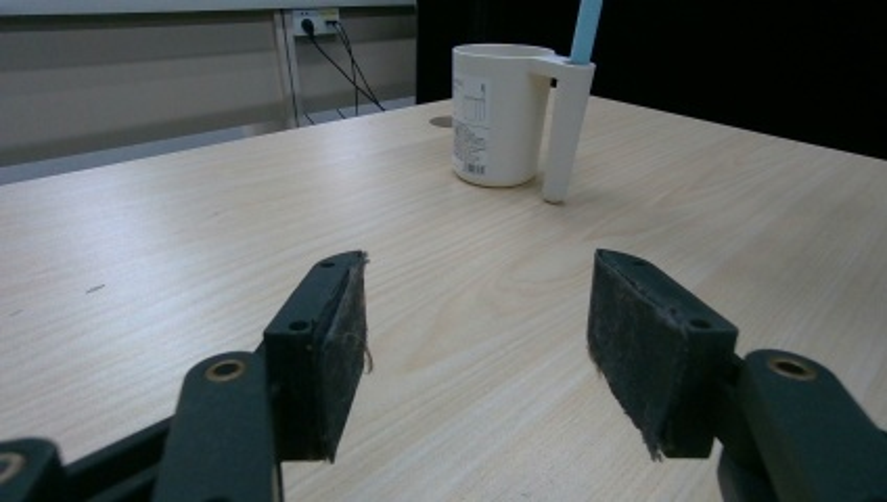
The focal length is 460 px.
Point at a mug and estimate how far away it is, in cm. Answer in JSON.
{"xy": [494, 116], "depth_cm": 32.7}
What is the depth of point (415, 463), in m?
0.160
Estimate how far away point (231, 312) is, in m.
0.224
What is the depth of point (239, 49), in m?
1.419
